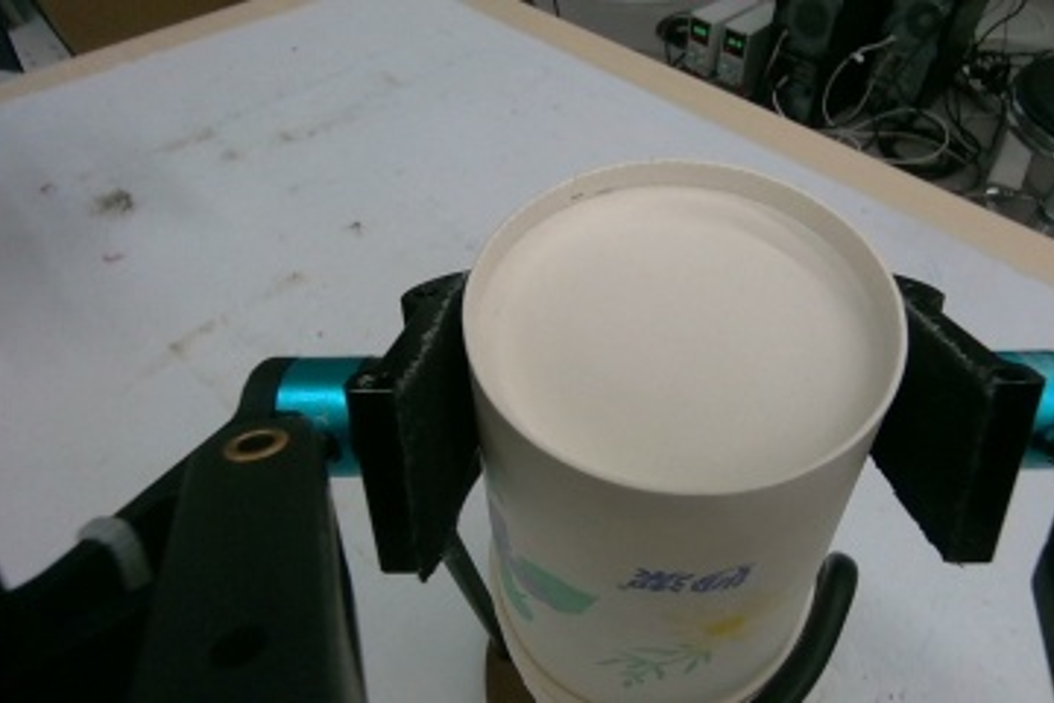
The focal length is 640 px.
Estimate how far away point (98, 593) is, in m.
0.061
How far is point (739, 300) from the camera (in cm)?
8.9
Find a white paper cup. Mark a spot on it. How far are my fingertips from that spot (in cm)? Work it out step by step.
Where the fingertips would meet: pixel (664, 388), depth ≈ 11.2 cm
White paper cup: pixel (686, 344), depth ≈ 8.4 cm
Ahead = object depth - fingertip depth = 8.4 - 11.2 = -2.8 cm
Right of the fingertips ≈ 0.1 cm
Down from the fingertips ≈ -0.7 cm
Total distance = √(ahead² + right² + down²) = √((-2.8)² + 0.1² + (-0.7)²) = 2.9 cm
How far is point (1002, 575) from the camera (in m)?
0.262
